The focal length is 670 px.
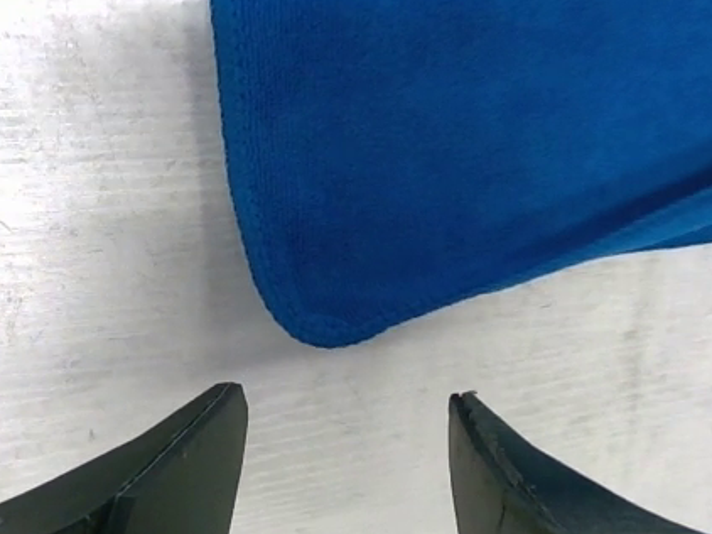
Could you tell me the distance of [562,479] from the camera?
9.0 centimetres

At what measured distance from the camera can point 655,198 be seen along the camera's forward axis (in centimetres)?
19.6

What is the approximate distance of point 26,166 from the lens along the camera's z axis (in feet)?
0.514

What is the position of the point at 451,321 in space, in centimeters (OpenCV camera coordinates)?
(2.9, 1.7, 20.1)

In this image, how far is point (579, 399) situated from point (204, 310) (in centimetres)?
13.1

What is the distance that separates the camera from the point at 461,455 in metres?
0.127

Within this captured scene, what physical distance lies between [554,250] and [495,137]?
4.2cm

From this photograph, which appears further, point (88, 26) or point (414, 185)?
point (414, 185)

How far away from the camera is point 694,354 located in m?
0.231

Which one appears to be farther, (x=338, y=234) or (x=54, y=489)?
(x=338, y=234)

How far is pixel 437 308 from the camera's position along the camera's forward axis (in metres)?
0.193

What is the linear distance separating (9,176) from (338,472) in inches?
4.96

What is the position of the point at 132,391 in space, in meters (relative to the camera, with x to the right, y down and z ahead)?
(-0.062, 0.034, 0.182)

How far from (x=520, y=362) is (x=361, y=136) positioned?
93 mm

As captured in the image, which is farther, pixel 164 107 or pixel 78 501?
pixel 164 107

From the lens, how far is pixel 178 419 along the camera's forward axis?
0.117 meters

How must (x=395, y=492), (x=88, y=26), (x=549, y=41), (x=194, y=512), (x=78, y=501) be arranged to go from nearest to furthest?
(x=78, y=501) < (x=194, y=512) < (x=88, y=26) < (x=549, y=41) < (x=395, y=492)

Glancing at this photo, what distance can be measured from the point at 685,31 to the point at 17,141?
0.171 meters

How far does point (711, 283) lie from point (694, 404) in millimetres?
50

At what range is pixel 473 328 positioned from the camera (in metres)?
0.204

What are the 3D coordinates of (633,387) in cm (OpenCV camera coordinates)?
(9.8, 4.3, 22.9)

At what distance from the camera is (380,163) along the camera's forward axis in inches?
6.78

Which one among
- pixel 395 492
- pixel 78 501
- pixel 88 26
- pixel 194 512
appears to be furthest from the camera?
pixel 395 492
